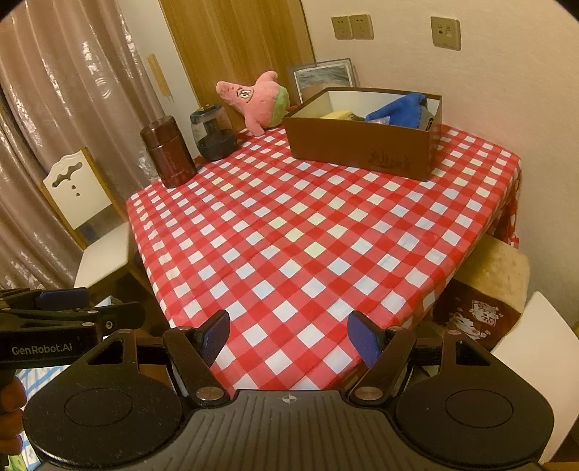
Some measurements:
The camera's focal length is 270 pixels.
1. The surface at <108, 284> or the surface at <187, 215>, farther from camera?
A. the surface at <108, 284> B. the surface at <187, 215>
A. the surface at <108, 284>
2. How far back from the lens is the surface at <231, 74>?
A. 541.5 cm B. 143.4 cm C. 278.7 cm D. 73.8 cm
D. 73.8 cm
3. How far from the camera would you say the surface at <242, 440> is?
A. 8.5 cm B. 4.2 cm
B. 4.2 cm
